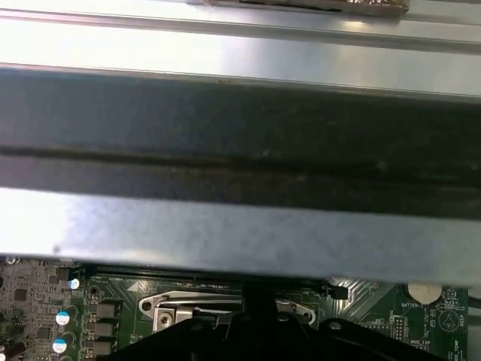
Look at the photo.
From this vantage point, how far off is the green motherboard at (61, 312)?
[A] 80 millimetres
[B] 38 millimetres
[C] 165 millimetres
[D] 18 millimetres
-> [C]
